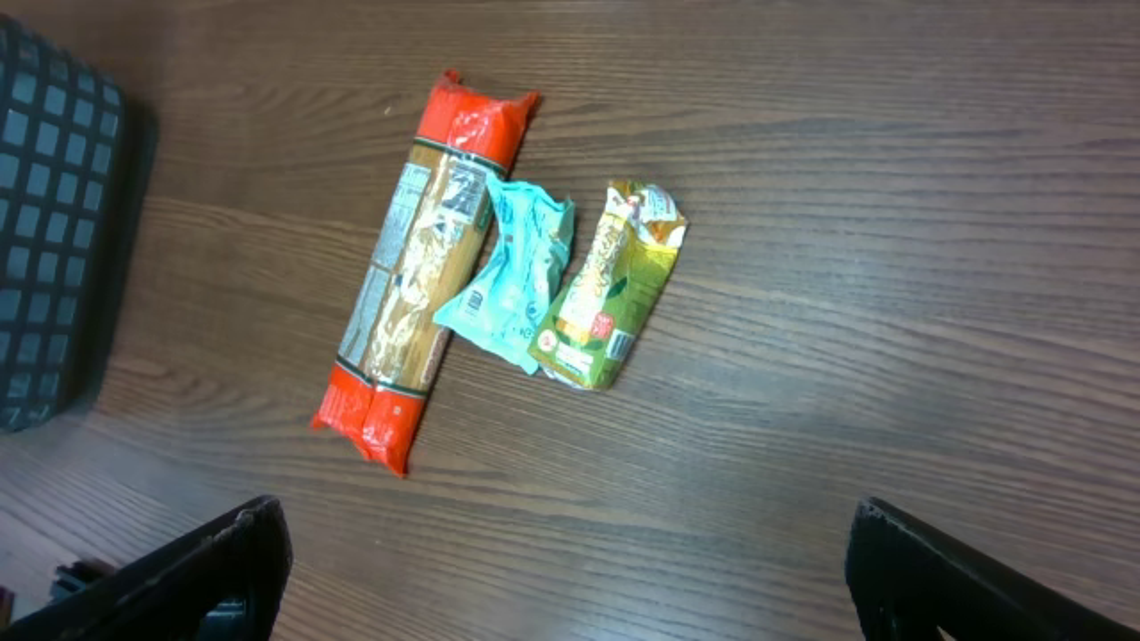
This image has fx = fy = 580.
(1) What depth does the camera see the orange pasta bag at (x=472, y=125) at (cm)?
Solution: approx. 42.7 cm
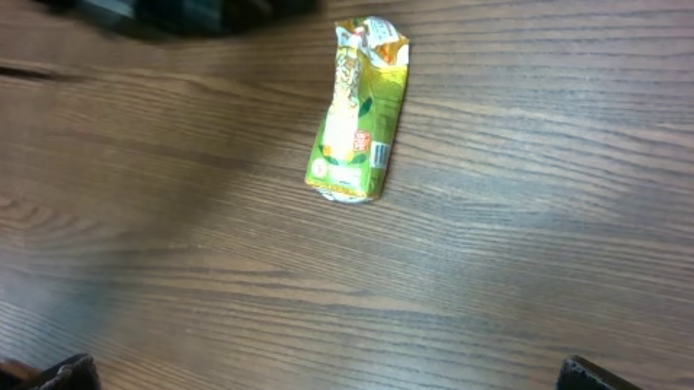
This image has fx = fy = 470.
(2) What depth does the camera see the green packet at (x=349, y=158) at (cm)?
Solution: approx. 35.3 cm
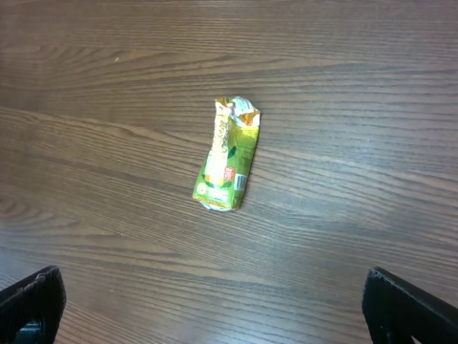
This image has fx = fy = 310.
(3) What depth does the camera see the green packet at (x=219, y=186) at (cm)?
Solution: approx. 37.0 cm
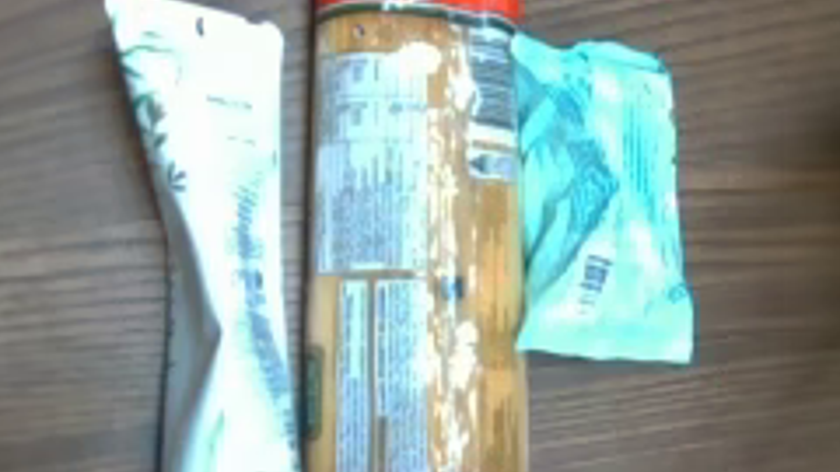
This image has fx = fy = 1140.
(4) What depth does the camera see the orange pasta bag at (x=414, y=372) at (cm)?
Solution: approx. 40.6 cm
